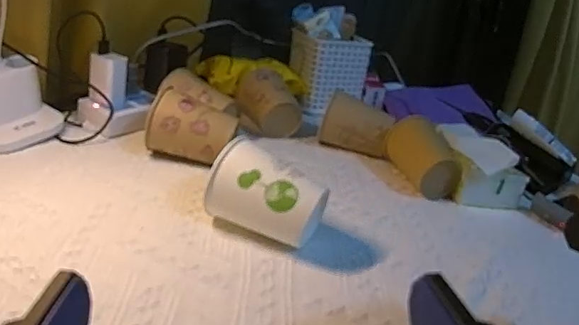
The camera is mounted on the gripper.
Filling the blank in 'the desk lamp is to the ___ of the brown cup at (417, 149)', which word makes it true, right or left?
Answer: Left.
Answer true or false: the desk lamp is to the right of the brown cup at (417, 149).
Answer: False.
